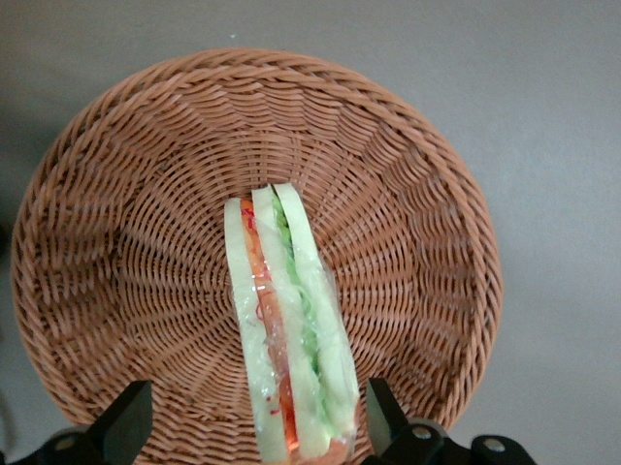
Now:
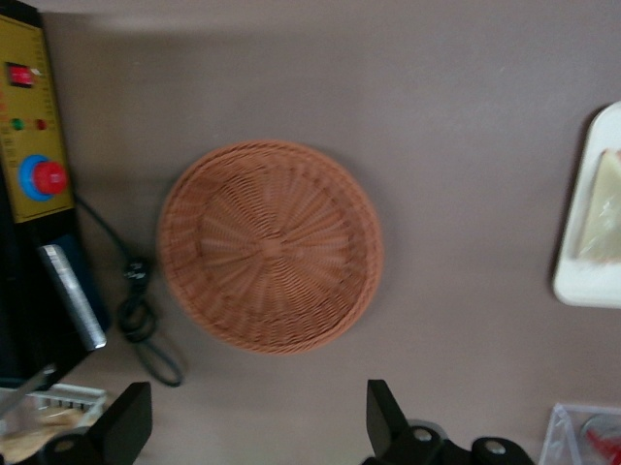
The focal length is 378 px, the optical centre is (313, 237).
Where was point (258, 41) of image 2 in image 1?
out of view
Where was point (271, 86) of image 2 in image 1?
out of view
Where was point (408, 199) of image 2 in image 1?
[532, 282]
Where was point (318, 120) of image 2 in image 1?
[440, 83]
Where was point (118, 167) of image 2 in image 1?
out of view
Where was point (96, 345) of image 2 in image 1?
out of view
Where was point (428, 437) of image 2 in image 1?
on the gripper
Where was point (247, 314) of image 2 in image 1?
[168, 393]
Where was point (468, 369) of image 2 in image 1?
out of view
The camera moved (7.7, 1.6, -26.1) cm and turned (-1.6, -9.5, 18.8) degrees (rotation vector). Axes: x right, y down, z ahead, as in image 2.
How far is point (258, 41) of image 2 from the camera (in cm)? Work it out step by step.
Match in image 1: out of view, so can't triangulate
Estimated depth ~ 47.1 cm
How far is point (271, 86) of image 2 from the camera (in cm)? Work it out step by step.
Match in image 1: out of view, so can't triangulate
Estimated depth ~ 48.4 cm
